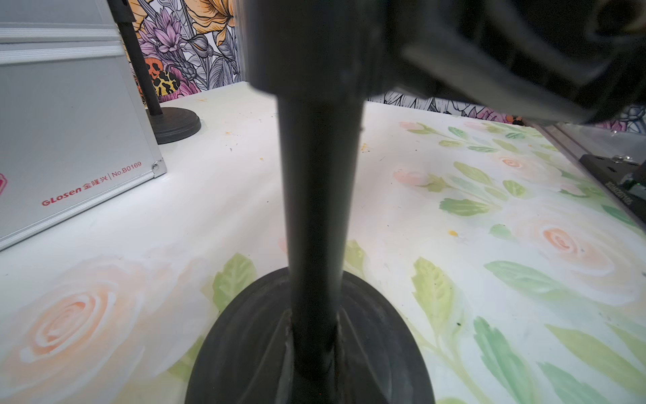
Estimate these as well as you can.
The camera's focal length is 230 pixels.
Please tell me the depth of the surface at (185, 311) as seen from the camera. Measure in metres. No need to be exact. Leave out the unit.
0.14
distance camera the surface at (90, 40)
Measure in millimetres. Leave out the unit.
172
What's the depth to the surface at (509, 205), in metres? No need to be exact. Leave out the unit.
0.24
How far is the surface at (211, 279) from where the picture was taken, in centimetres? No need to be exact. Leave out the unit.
16
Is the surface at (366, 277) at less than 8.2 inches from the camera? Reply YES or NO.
YES
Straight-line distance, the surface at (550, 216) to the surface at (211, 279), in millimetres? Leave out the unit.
319
